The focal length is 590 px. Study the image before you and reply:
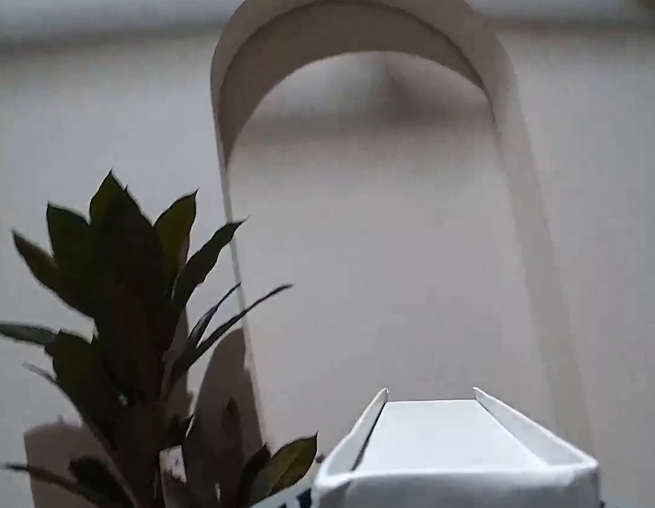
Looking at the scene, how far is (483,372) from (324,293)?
48.9 cm

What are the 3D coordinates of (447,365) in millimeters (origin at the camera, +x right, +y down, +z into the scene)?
(311, 298, 1559)

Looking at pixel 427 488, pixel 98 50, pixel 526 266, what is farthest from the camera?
pixel 526 266

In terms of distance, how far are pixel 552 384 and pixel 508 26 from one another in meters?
1.01

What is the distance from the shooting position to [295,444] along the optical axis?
1216 mm

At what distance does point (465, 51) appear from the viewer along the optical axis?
1.75 meters

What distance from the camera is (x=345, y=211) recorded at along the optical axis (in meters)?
1.63

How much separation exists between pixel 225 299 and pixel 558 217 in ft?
2.83

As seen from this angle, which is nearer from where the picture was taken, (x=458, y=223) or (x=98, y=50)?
(x=98, y=50)

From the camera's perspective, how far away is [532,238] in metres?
1.57

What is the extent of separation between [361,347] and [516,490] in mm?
1481

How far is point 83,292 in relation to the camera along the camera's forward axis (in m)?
1.04

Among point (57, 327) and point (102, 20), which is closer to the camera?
point (57, 327)

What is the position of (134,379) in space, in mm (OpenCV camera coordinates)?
(-356, 222, 1101)

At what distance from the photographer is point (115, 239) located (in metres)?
1.04

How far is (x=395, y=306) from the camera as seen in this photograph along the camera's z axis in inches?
62.45

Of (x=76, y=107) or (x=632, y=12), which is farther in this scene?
(x=632, y=12)

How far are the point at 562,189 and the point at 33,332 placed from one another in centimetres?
125.6

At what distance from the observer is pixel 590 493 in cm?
8.5

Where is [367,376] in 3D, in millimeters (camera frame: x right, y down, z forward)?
(91, 319, 1538)

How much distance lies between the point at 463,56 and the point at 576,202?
1.951 ft

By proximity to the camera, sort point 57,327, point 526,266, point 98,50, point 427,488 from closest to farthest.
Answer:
point 427,488 < point 57,327 < point 98,50 < point 526,266

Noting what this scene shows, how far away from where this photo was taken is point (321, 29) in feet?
5.75
